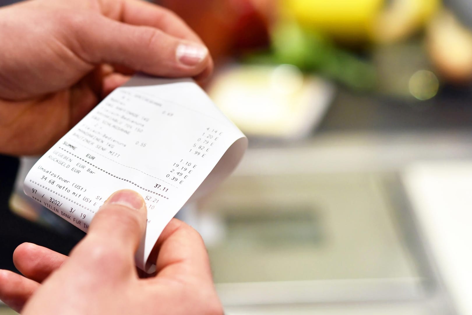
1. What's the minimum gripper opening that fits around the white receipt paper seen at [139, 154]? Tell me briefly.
The white receipt paper seen at [139, 154] is approximately 8.1 centimeters in width.
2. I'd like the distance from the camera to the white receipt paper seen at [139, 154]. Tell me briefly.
Along the camera's viewing axis, the white receipt paper seen at [139, 154] is 28.2 centimeters out.
